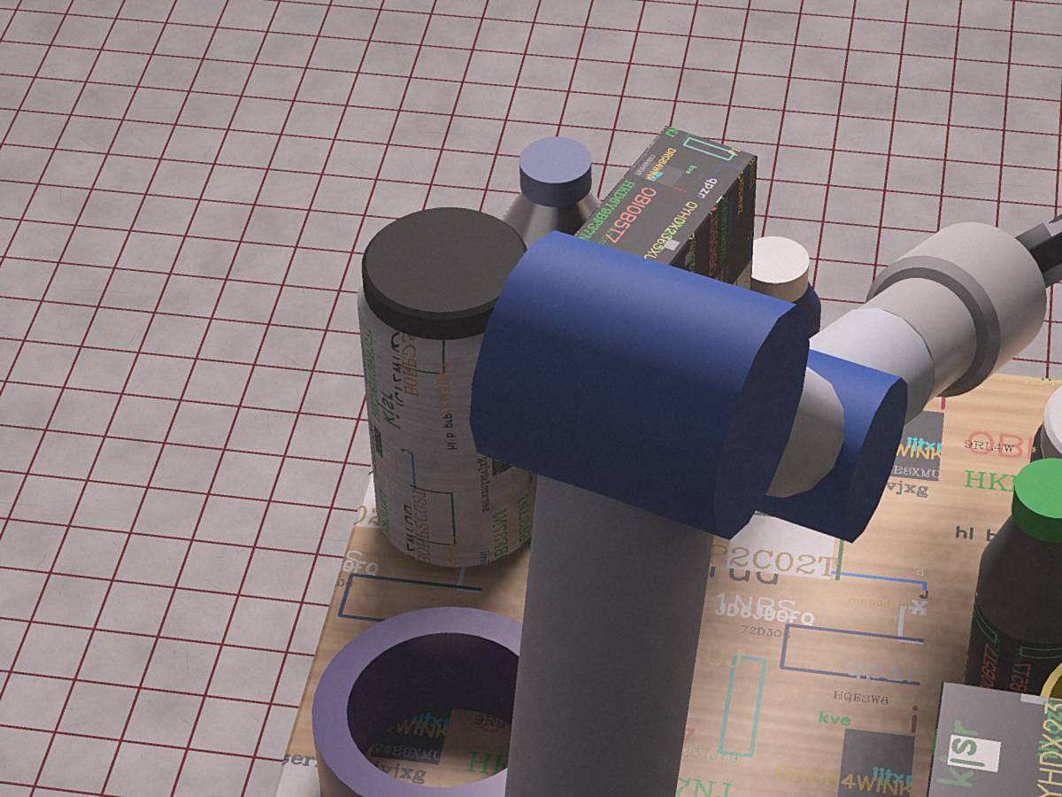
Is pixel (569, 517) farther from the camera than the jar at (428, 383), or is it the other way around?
The jar at (428, 383), by depth.

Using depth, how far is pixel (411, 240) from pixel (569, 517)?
404 millimeters or so.

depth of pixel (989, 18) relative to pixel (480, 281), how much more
About 1373 millimeters further away.

